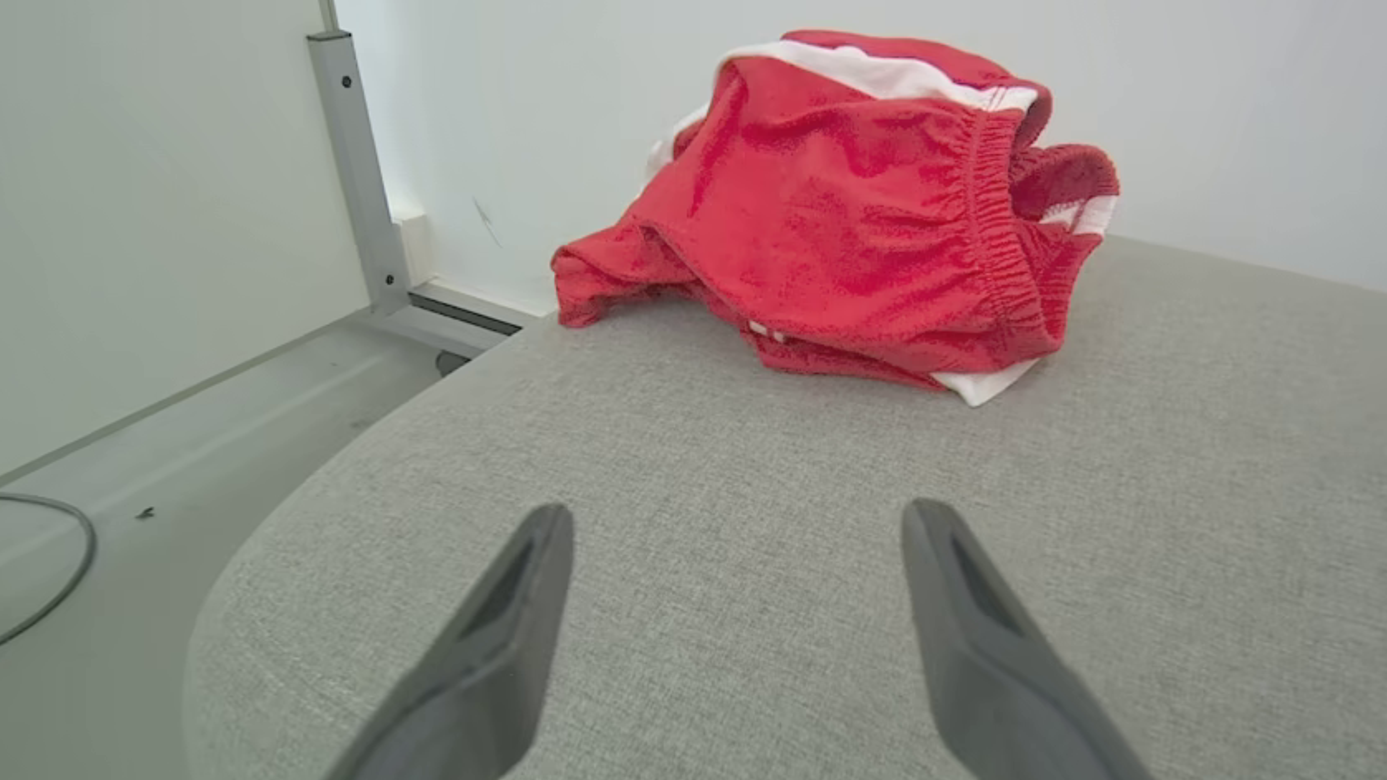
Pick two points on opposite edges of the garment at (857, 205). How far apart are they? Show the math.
Actual span ≈ 19.6 cm
Opposite edges: (652, 164), (1088, 253)
Span in the image = √((1088 − 652)² + (253 − 164)²) = 445 px
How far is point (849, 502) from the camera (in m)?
0.28
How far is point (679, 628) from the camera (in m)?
0.24
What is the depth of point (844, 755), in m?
0.21
